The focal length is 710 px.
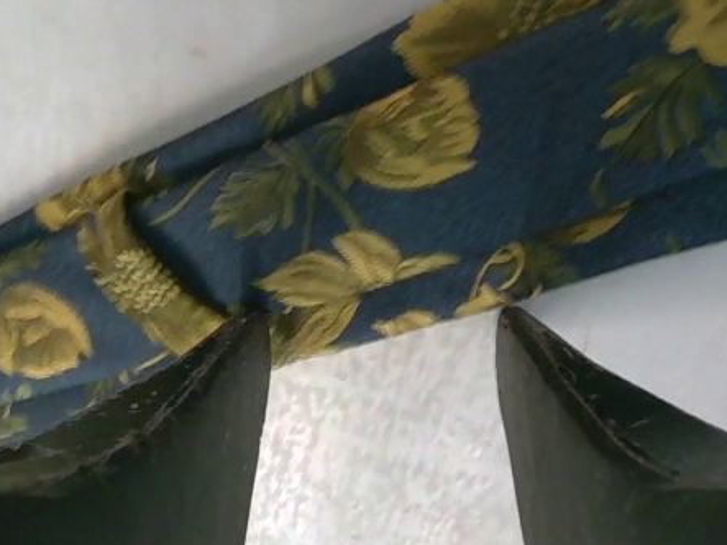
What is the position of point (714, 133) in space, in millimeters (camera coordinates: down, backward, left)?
(-22, -110, -56)

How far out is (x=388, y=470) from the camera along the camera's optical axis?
18.3 cm

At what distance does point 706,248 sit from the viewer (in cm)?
13.7

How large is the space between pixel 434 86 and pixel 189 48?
1.82 inches

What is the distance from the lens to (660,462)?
0.230 ft

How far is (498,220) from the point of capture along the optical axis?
0.125 meters

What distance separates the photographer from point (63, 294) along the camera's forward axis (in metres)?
0.146

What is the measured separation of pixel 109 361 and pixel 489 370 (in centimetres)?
8.3

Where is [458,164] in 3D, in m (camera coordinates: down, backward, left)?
(-0.019, -0.120, -0.016)

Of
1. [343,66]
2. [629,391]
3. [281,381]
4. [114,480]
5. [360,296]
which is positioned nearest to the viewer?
[114,480]

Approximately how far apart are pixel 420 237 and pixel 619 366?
0.060 m

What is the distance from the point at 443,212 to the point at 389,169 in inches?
0.48

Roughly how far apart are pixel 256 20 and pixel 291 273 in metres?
0.046

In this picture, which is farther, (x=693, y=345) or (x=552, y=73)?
(x=693, y=345)

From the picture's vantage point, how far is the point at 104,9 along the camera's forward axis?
126mm

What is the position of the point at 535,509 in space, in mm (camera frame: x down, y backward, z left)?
(37, -110, -27)

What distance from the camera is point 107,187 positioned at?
13.8 cm

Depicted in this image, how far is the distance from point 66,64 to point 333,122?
0.054m

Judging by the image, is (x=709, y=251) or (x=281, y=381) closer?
(x=709, y=251)

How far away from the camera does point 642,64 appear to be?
0.353ft

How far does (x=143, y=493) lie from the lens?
0.075m

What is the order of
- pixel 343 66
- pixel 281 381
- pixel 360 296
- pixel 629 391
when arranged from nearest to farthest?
pixel 629 391 < pixel 343 66 < pixel 360 296 < pixel 281 381

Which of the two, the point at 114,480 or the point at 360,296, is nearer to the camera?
the point at 114,480
